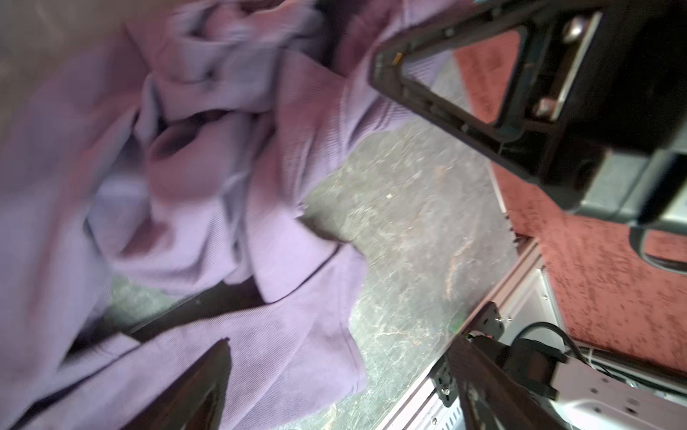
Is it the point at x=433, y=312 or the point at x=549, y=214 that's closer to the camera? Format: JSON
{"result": "point at x=433, y=312"}

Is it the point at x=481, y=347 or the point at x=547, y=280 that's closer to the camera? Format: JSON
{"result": "point at x=481, y=347"}

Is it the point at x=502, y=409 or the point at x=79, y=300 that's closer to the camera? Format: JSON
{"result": "point at x=502, y=409"}

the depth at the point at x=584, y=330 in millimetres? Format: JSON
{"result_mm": 592}

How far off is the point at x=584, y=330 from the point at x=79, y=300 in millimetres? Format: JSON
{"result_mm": 924}

